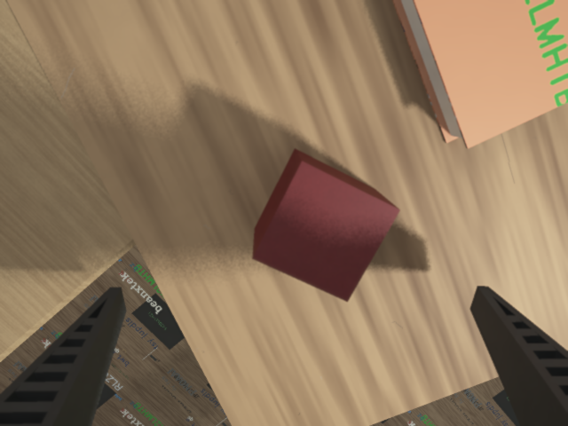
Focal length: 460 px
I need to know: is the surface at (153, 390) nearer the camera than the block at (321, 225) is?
no

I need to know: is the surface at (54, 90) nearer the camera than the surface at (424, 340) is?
yes

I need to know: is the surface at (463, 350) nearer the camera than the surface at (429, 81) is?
no

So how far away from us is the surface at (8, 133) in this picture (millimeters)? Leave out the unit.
137

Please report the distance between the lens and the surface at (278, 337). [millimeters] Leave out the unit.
156

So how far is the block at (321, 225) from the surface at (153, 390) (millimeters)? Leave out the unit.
1037

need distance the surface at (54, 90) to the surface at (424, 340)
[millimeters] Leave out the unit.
143

